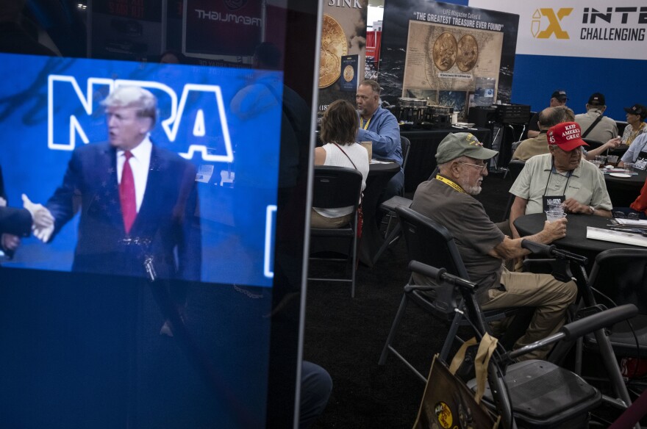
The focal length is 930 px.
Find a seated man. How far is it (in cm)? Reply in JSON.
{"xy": [490, 241], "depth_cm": 406.5}
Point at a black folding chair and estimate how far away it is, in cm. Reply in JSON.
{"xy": [434, 255], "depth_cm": 396.4}
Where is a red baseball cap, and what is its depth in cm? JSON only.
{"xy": [565, 136], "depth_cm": 478.7}
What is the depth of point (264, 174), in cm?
222.0
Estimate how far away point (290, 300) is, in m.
2.260
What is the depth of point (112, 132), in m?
2.194
